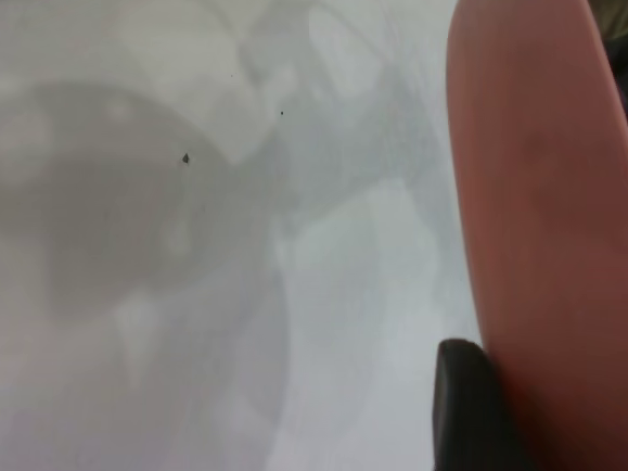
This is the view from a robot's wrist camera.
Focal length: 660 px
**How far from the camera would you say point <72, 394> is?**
That's 25.5 centimetres.

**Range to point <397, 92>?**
Maybe 48.1 centimetres.

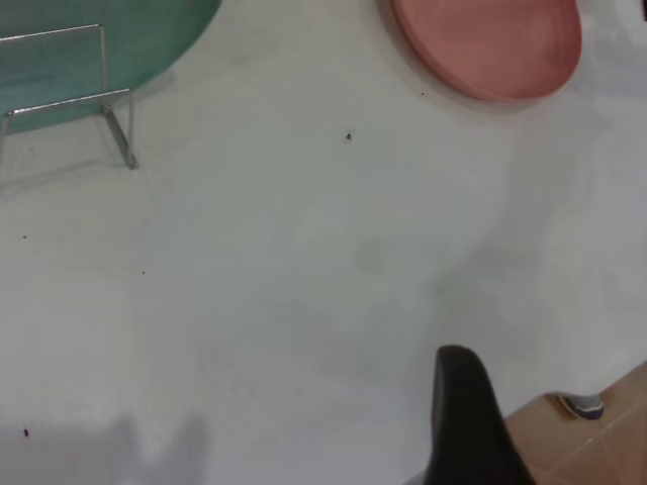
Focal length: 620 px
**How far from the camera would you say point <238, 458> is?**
That's 37.5 centimetres.

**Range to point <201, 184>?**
Maybe 41.1 centimetres.

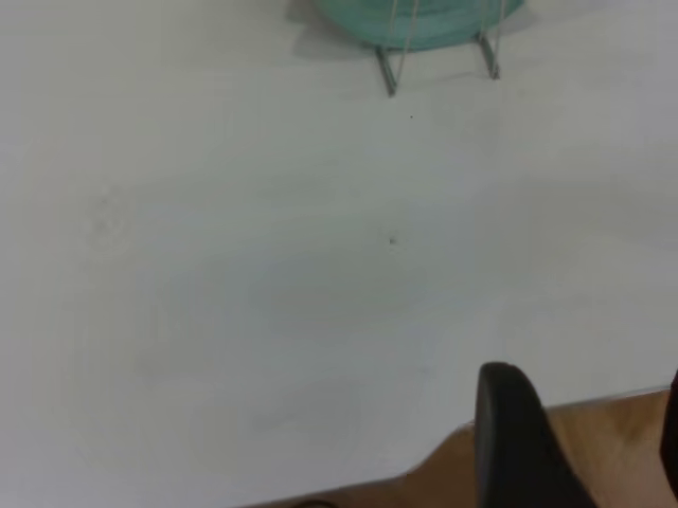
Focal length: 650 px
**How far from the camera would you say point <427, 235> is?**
That's 46.4 centimetres.

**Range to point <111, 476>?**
Maybe 40.3 centimetres.

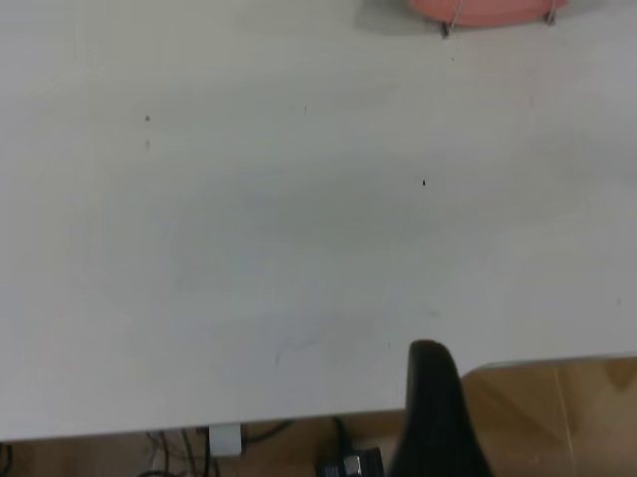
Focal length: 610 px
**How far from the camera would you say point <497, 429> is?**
That's 115.5 centimetres.

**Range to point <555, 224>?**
Maybe 43.2 centimetres.

